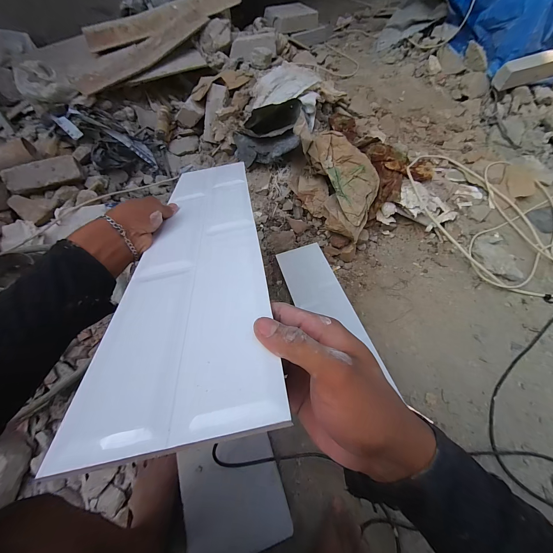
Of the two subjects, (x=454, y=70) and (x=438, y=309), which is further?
(x=454, y=70)

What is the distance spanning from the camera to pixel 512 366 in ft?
2.101

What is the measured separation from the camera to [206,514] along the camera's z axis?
1.651ft

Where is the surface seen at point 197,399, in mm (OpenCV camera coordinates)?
(-52, 82, 171)

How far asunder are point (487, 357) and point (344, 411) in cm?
72.3

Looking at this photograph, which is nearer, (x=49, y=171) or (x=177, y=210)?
(x=177, y=210)

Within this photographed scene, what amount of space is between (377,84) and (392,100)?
0.439ft

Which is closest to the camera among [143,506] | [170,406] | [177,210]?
[170,406]

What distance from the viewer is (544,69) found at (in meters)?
0.991

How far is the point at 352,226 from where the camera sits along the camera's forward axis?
0.817 metres

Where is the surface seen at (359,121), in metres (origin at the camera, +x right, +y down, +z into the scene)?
(0.347, -0.646, 1.074)

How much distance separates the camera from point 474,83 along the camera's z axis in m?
1.079

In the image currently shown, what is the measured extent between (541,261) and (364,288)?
21.85 inches

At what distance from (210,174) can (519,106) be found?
128.7cm

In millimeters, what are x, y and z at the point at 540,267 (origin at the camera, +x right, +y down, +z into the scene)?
(815, -29, 796)

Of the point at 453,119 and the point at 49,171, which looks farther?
the point at 453,119

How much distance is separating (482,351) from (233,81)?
3.974ft

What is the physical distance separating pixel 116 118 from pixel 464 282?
1.316m

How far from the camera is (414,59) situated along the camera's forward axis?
3.925 ft

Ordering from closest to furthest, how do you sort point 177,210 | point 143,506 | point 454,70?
point 177,210 → point 143,506 → point 454,70

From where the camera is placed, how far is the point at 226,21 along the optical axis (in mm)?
1019

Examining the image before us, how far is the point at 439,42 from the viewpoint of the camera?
44.93 inches

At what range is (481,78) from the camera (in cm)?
106.9
